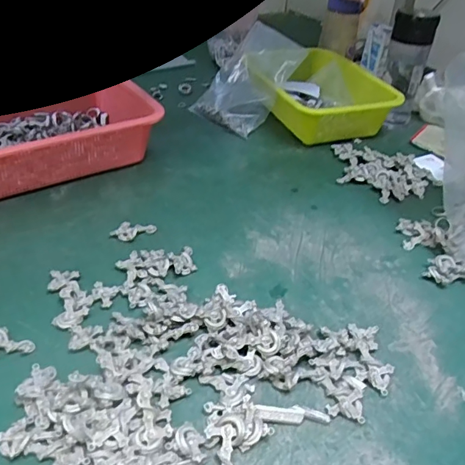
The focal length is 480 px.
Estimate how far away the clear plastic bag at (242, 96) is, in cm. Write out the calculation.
Opposite edges: (286, 36), (219, 124)
Actual size ≈ 18.7 cm
Size in pixels = √((286 - 219)² + (124 - 36)²) = 111 px
Depth = focal length · actual size / size in pixels = 480 · 18.7 / 111 = 80.9 cm
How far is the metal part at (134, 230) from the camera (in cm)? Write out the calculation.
Opposite edges: (109, 235), (157, 229)
Actual size ≈ 5.6 cm
Size in pixels = √((157 - 109)² + (235 - 229)²) = 48 px
Depth = focal length · actual size / size in pixels = 480 · 5.6 / 48 = 56.0 cm
